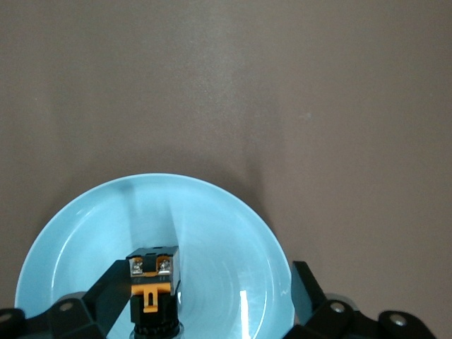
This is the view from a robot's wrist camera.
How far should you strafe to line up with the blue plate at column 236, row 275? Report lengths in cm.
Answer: 1.6 cm to the right
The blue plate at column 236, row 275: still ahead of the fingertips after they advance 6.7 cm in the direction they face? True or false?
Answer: false
